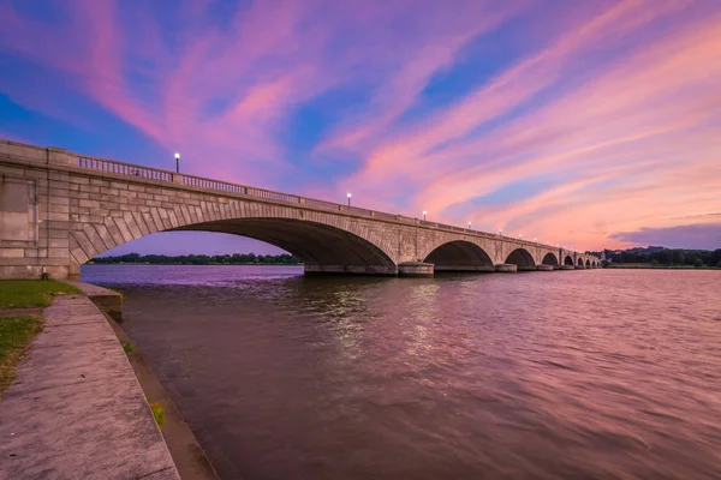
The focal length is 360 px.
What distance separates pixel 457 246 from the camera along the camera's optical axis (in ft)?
212

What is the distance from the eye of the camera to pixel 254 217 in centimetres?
2998

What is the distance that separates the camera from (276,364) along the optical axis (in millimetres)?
8031

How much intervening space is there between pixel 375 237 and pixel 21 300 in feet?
118

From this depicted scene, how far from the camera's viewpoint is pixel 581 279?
57344 millimetres

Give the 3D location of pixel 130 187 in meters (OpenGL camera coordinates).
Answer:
(-13.88, 3.15, -21.58)

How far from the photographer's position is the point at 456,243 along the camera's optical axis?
6175 centimetres

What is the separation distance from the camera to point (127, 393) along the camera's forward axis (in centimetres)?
349

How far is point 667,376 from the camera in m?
7.67

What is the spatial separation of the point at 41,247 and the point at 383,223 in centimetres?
3339

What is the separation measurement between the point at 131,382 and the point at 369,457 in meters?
2.77

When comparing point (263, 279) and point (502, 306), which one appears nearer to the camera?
point (502, 306)

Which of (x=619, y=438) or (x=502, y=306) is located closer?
(x=619, y=438)

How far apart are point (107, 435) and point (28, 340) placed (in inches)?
163

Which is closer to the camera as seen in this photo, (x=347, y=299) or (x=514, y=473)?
(x=514, y=473)

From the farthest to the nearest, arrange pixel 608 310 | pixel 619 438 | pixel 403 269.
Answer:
pixel 403 269
pixel 608 310
pixel 619 438

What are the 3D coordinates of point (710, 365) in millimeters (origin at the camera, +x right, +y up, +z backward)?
(8481, -3040, -8664)

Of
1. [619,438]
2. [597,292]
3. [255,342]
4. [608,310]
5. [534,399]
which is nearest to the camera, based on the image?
[619,438]

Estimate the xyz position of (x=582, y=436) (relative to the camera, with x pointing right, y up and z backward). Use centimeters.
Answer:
(306, -271, -494)

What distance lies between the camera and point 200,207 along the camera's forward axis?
25.5 metres

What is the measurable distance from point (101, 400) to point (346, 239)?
40300 mm

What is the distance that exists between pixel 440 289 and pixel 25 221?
2650 centimetres

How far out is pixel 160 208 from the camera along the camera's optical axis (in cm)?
2319
